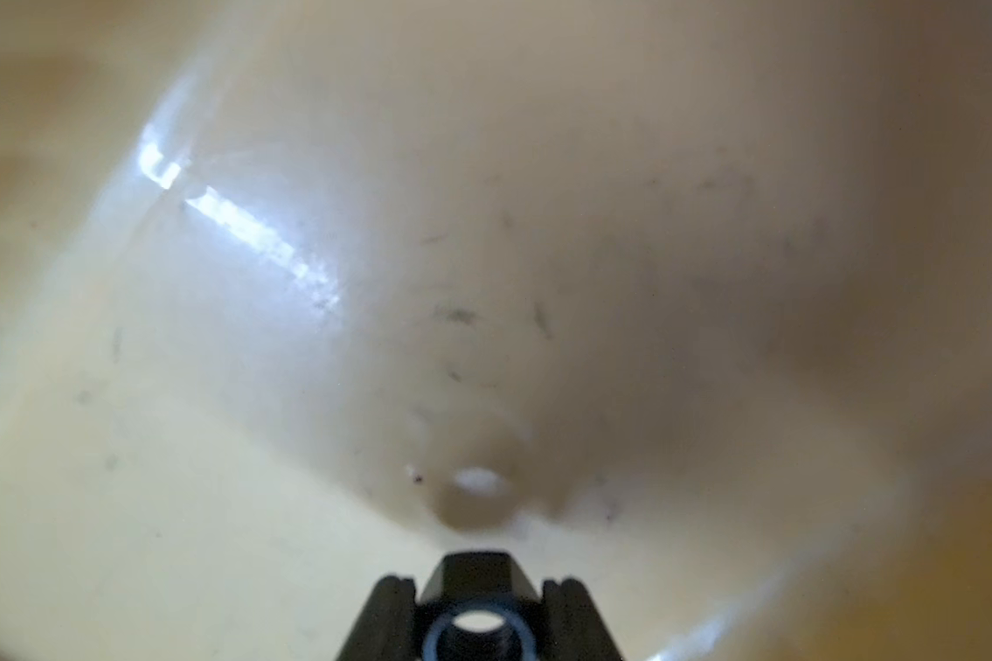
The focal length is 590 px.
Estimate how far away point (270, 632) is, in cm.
11.8
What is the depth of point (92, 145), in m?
0.084
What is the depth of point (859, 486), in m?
0.108
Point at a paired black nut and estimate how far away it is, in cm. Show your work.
Location: (480, 657)
Edge pixels: (418, 625), (537, 625)
Span in the image = 537 − 418 = 119 px
Real span ≈ 1.7 cm
Distance = focal length × real span ÷ span in the image = 590 × 1.7 ÷ 119 = 8.4 cm
